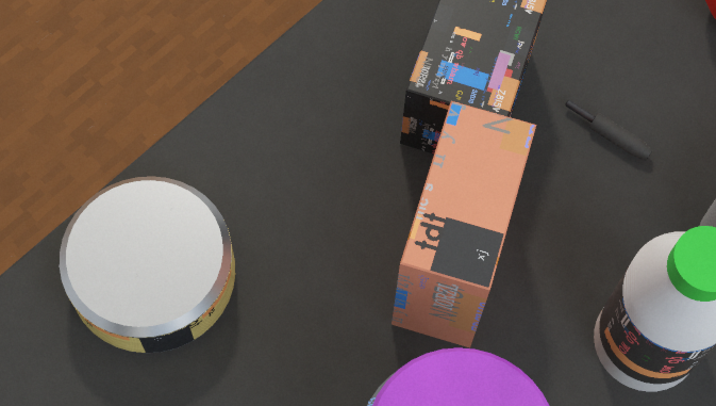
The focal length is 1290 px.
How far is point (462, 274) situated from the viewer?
0.576 metres

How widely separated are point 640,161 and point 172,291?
0.262 meters

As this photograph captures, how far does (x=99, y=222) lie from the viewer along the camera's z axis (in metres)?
0.643

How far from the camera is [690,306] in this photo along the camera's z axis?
56.1 cm

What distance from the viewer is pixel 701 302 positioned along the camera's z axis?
55.9 centimetres

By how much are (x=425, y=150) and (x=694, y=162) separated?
146mm

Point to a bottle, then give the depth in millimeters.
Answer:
(671, 308), 566 millimeters

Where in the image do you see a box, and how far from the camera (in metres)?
(461,224), 0.585 metres

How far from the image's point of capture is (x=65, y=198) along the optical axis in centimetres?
141.7

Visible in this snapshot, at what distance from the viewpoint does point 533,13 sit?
66.2 centimetres

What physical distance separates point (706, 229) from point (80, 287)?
0.296 m

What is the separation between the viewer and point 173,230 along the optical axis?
0.642 meters

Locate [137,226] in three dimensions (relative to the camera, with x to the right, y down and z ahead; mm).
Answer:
(-109, 12, 642)

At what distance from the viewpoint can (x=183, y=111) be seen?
1461mm

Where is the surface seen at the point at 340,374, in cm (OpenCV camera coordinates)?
(-0.9, 8.6, 65.1)

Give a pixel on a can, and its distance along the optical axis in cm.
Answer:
(148, 264), 63.4 cm
